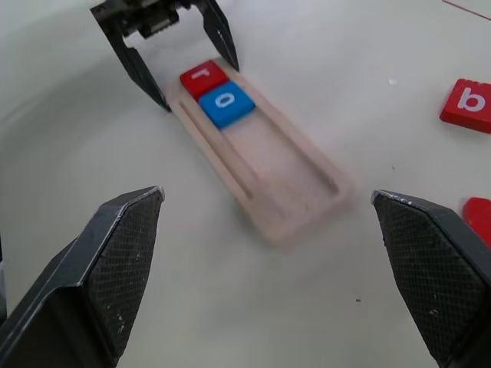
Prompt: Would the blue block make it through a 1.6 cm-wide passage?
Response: Nope

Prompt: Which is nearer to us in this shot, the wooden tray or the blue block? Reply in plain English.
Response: The wooden tray is in front.

